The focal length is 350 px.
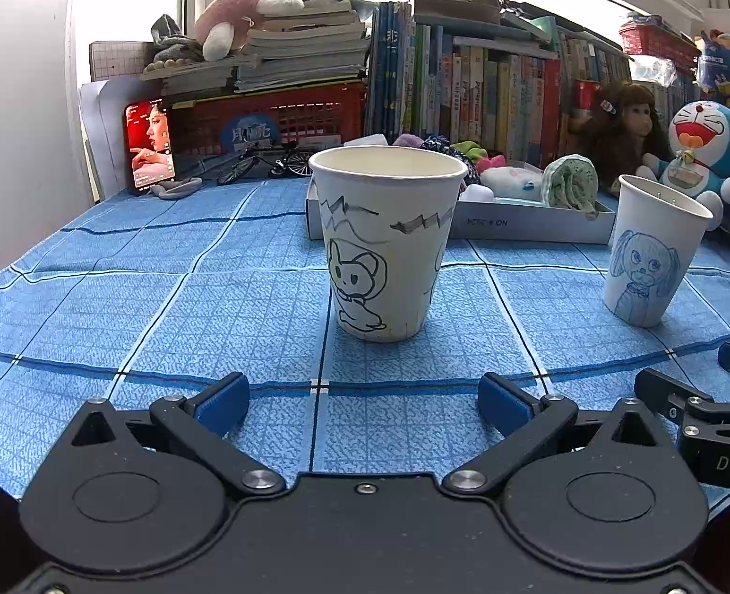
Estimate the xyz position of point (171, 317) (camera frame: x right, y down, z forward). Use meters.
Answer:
(-0.121, 0.013, 0.197)

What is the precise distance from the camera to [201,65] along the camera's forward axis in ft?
1.368

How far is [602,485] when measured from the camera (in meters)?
0.049

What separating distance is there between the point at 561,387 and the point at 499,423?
0.196 feet

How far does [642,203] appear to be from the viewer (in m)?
0.161

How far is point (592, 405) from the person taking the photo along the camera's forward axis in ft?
0.464

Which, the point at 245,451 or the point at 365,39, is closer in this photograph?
the point at 245,451

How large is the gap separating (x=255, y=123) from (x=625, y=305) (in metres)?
0.568

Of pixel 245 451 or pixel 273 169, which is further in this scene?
pixel 273 169

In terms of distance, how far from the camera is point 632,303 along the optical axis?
7.47 inches

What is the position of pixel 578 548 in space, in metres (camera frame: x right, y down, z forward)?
(0.033, 0.039, 0.036)

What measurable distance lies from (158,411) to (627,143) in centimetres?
69.0

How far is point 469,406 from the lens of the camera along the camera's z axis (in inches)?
5.77

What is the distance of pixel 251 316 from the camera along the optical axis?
0.200 metres

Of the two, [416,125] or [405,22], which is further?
[416,125]

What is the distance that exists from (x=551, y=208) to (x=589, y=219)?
50 mm

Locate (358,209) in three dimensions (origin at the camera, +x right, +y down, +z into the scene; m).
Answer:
(-0.003, -0.036, 0.143)

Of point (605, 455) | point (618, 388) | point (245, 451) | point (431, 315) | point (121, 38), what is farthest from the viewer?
point (121, 38)

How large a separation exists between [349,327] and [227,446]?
12.2 cm

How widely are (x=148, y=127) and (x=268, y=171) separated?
0.226 m

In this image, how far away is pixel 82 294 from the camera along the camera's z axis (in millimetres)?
212

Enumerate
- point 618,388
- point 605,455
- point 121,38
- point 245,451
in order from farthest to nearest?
point 121,38 > point 618,388 > point 245,451 > point 605,455

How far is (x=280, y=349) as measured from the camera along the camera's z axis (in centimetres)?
17.6
